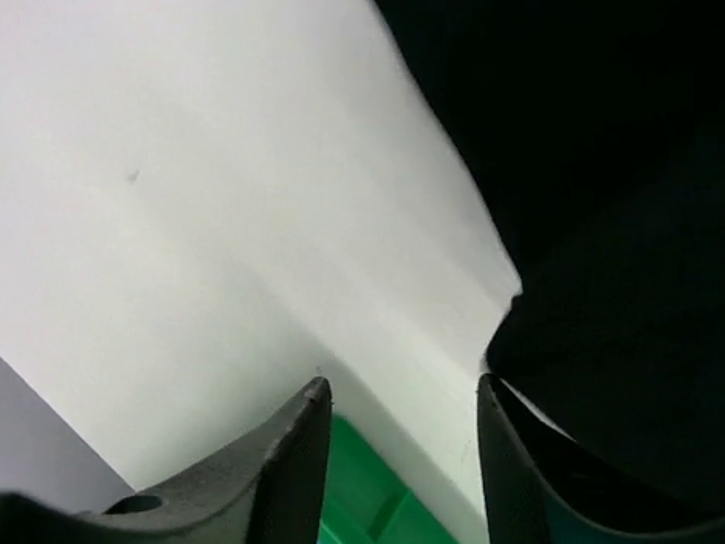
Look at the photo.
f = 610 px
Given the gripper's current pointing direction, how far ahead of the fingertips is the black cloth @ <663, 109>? 8.1 centimeters more.
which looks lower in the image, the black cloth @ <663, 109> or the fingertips The fingertips are lower in the image.
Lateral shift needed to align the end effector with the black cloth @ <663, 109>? Just about 7.9 centimeters to the right.
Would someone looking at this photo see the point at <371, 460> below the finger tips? Yes.
